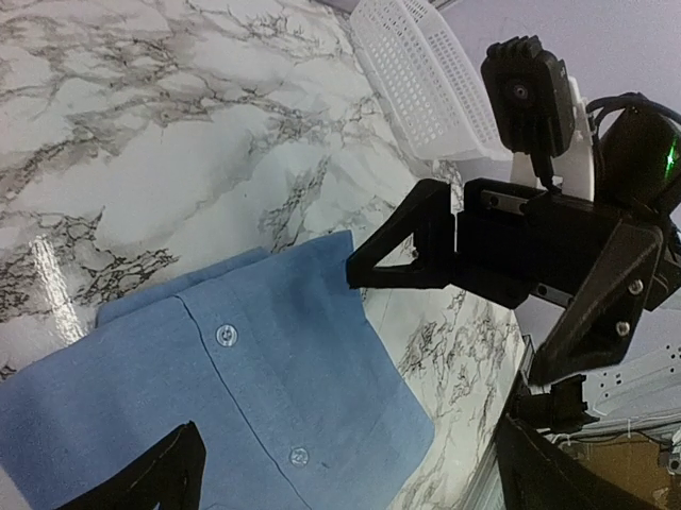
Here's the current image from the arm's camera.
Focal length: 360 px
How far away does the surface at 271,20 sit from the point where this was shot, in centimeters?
35.4 cm from the camera.
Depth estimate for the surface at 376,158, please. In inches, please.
16.6 in, roughly.
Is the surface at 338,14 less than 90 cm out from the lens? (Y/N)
Y
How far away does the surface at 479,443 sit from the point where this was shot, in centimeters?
Close to 42.5 cm.
